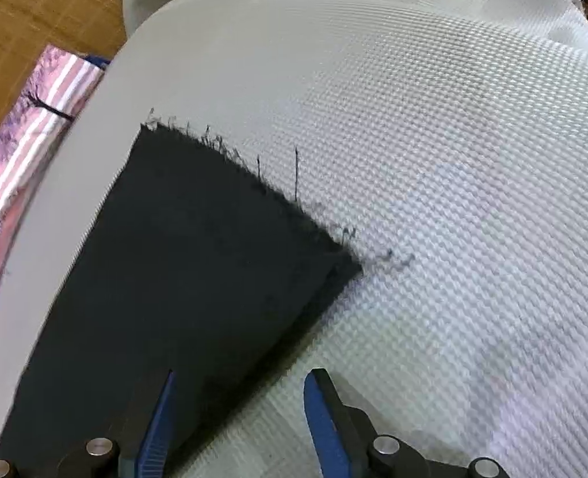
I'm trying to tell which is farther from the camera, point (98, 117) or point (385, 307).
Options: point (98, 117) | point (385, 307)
point (98, 117)
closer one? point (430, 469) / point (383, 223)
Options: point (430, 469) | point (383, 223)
point (430, 469)
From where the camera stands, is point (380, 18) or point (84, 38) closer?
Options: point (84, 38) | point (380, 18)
point (380, 18)
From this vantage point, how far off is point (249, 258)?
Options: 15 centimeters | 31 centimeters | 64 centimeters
15 centimeters
